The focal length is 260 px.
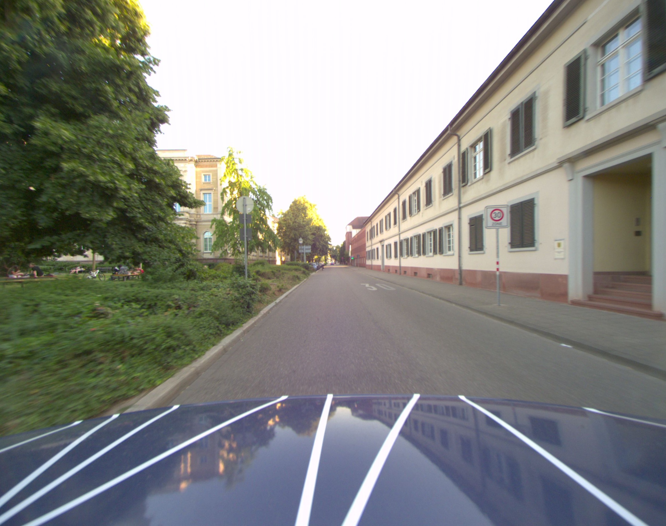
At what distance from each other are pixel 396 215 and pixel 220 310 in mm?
23457

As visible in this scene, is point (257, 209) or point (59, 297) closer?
point (59, 297)

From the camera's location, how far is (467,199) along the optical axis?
1260cm

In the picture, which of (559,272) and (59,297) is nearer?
(59,297)

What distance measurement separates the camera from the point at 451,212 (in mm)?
14130

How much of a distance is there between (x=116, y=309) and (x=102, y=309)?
260mm

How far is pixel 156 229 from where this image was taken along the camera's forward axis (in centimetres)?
868

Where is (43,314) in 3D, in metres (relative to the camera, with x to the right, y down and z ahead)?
(-5.09, 0.91, 4.43)

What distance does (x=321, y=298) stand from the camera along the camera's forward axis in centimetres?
1134

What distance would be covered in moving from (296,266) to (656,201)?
80.5 ft

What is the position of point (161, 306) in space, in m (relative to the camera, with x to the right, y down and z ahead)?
(-3.74, 0.94, 5.52)

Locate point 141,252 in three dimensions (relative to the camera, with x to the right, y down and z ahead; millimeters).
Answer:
(-5687, -317, 7527)

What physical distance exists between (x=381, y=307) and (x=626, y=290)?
20.5ft

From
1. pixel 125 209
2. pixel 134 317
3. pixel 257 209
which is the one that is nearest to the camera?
pixel 134 317

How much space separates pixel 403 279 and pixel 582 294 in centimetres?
1391

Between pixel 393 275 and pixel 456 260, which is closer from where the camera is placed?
pixel 456 260

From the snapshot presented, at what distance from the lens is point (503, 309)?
7.84 metres

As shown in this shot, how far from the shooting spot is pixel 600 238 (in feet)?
22.6

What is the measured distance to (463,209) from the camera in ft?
42.4

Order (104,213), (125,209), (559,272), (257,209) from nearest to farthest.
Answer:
(104,213) → (125,209) → (559,272) → (257,209)

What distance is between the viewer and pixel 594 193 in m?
6.88

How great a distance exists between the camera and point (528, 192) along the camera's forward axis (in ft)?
28.7

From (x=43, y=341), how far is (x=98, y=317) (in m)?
0.87
